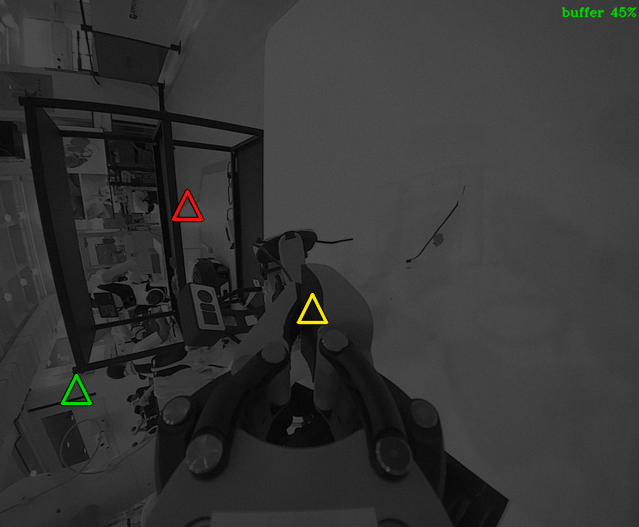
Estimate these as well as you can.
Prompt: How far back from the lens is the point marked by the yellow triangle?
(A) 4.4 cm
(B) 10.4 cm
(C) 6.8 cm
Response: (B)

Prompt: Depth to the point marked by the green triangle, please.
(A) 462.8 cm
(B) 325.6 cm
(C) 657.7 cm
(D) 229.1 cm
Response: (B)

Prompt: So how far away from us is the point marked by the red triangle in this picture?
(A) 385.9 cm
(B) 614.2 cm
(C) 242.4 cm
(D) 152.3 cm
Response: (A)

